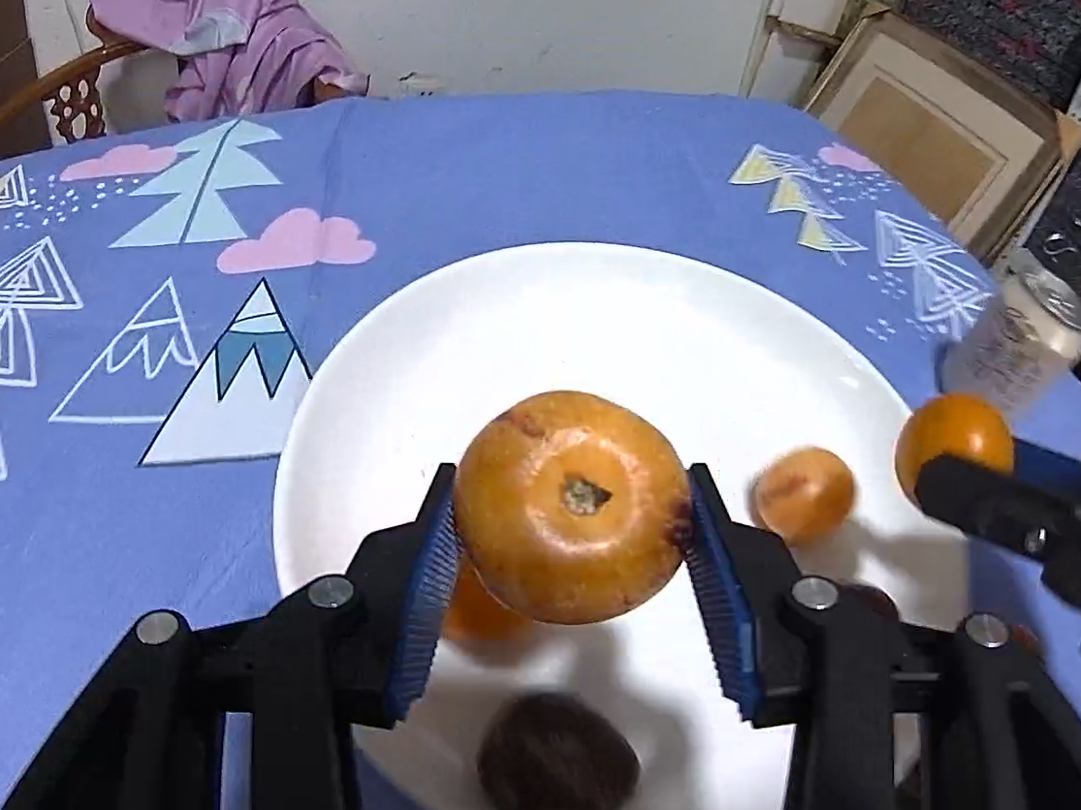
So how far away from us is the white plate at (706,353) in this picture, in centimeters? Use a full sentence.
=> From the viewpoint of this photo, the white plate at (706,353) is 27.2 cm away.
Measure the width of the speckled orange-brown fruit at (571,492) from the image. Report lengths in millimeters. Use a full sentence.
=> The real-world width of the speckled orange-brown fruit at (571,492) is close to 41 mm.
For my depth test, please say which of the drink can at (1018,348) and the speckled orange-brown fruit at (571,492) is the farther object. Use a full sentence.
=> Of the pair the drink can at (1018,348) and the speckled orange-brown fruit at (571,492), the one farther out is the drink can.
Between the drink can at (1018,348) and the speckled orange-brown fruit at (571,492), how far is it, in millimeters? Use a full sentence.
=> Between the speckled orange-brown fruit at (571,492) and the drink can at (1018,348), the distance is 280 mm.
